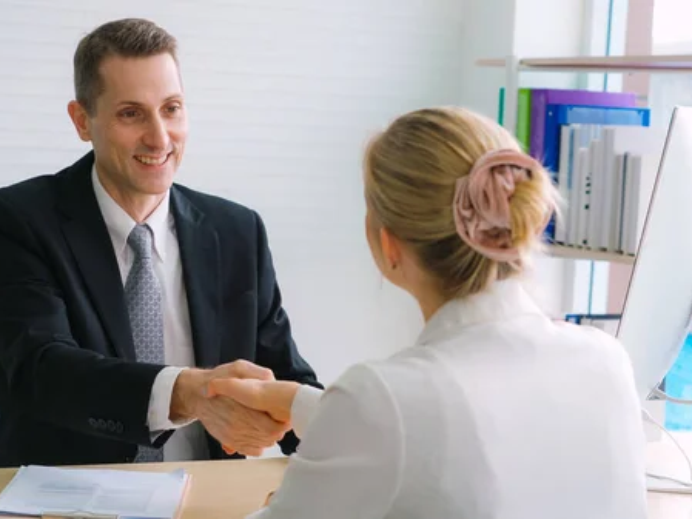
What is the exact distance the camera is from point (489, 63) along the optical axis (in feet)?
11.2

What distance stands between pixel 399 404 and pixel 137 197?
4.17 ft

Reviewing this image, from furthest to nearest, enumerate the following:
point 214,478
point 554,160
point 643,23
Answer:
point 643,23 > point 554,160 > point 214,478

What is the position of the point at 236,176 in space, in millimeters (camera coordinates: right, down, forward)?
(-359, -273, 3957)

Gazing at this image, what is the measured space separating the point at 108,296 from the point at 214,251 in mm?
265

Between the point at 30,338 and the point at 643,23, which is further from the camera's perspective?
the point at 643,23

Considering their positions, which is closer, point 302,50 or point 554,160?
point 554,160

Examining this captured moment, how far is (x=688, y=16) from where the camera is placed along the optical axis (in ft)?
11.8

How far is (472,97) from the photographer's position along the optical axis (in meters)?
4.15

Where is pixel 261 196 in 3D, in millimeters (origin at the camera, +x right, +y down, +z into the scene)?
(-282, -210, 4006)

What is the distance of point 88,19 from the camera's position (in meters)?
3.72

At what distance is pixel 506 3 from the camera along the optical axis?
13.0ft

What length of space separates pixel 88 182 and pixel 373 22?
1886 mm

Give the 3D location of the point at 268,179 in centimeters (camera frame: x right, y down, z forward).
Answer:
(-26, -27, 401)

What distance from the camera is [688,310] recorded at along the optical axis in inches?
87.9

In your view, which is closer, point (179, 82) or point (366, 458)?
point (366, 458)

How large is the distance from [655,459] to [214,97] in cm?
200

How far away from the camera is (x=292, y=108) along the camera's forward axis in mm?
4008

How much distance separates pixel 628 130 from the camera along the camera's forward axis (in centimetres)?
278

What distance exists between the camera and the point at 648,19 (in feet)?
12.5

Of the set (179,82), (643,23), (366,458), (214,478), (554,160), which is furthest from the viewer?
(643,23)

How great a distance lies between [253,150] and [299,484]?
2.72 metres

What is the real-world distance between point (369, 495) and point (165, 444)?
3.67 ft
